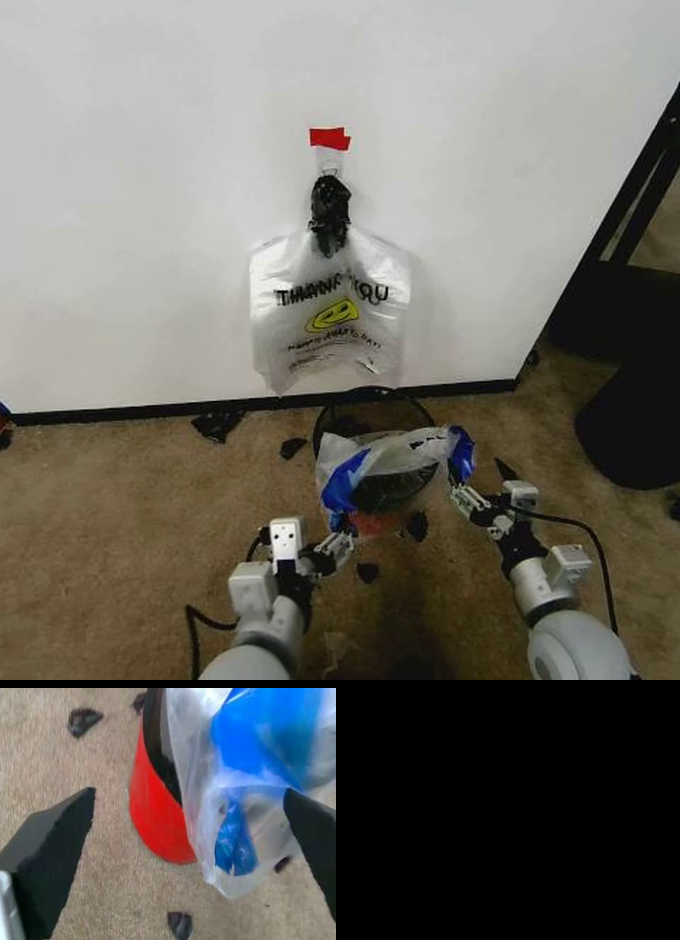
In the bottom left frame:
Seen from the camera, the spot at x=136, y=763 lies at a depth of 352 mm.
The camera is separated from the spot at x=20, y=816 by 376 mm.
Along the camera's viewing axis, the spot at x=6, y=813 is 372 mm out.
